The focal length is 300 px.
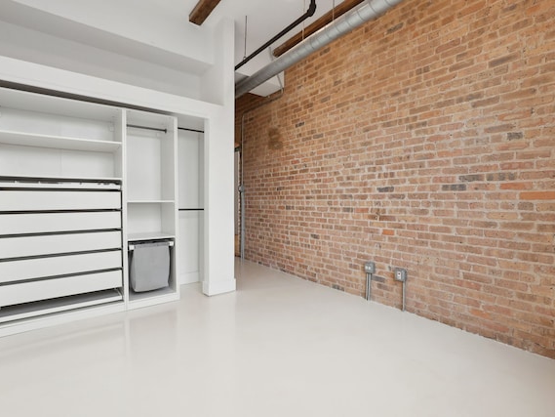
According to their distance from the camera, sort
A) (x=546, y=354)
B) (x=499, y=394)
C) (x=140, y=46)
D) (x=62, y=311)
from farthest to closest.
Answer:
(x=140, y=46), (x=62, y=311), (x=546, y=354), (x=499, y=394)

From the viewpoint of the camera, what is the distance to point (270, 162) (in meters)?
5.29

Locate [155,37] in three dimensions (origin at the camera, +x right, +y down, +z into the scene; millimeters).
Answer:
(-1499, -2107, 3743)

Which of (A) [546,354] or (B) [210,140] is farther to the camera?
(B) [210,140]

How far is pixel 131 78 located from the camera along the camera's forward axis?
13.2 ft

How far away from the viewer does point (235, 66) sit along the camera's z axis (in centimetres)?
466

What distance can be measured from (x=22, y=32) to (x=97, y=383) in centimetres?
369

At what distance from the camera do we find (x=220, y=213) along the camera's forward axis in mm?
3970

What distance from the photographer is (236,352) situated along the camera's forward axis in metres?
2.43

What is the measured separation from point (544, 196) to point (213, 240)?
339 centimetres

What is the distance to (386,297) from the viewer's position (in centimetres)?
339

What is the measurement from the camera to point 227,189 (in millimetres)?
3992

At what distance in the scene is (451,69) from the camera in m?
2.74

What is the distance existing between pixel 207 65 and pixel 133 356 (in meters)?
3.65

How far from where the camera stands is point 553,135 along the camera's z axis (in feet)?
7.04

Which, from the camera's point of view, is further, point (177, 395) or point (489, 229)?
point (489, 229)

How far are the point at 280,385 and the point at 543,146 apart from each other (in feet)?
8.55

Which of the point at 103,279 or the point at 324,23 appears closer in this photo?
the point at 103,279

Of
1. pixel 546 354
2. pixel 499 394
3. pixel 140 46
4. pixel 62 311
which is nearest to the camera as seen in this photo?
pixel 499 394

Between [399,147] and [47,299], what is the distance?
403 cm

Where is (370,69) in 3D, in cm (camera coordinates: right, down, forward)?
(110, -164, 349)

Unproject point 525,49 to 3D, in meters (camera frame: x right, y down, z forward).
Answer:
(1.96, -1.26, 2.27)

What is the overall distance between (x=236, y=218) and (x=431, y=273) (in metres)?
4.39
